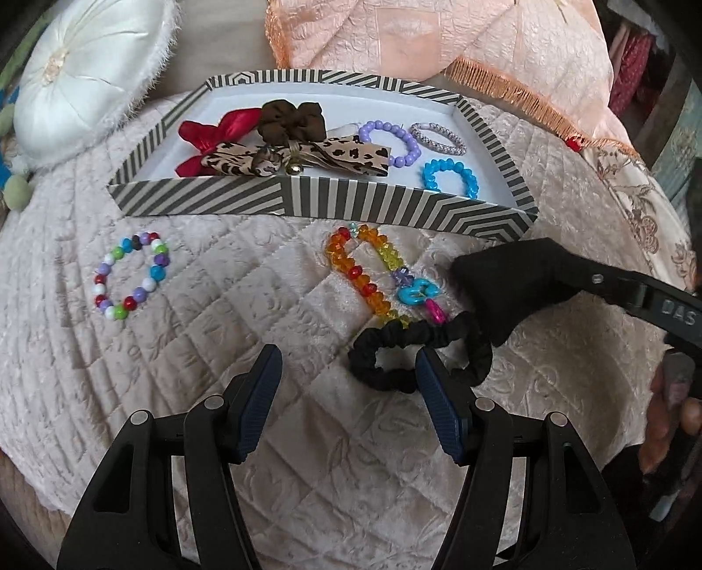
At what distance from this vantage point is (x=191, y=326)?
0.428 ft

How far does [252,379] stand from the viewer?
90 mm

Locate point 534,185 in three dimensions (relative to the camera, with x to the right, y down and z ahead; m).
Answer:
(0.221, -0.121, 0.248)

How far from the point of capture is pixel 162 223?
0.543ft

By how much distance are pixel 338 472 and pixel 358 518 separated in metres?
0.028

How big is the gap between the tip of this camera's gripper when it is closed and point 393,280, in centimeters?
5.6

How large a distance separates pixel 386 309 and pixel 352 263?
34 millimetres

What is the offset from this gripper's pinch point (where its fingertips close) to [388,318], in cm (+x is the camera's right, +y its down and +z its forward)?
(2.2, -1.8, 1.2)

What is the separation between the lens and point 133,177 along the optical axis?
162 mm

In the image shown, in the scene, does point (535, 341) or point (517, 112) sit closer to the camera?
point (535, 341)

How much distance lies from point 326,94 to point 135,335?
1.079ft

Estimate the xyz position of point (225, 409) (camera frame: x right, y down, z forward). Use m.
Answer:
(-0.038, 0.038, 0.072)

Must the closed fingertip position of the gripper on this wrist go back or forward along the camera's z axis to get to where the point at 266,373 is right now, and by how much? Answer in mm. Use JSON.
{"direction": "back", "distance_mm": 32}

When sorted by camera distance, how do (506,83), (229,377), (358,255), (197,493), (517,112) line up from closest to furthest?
(197,493), (229,377), (358,255), (506,83), (517,112)

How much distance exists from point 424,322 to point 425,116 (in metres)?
0.279

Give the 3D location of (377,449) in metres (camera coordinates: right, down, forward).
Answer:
(0.014, 0.076, 0.111)

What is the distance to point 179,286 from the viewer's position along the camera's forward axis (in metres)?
0.142

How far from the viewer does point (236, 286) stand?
14.7cm

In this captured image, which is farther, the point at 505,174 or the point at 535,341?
the point at 505,174

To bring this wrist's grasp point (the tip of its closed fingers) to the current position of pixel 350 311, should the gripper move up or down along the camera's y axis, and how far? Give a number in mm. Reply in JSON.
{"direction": "up", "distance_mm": 22}

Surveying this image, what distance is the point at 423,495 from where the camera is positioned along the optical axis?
101mm

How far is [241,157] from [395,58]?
0.357 m

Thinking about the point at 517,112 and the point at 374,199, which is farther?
the point at 517,112

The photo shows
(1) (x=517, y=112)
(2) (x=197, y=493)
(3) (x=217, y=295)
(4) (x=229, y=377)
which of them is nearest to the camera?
(2) (x=197, y=493)

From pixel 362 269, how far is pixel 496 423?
10.9cm

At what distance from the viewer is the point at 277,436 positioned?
4.30 inches

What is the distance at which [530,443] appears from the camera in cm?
5.8
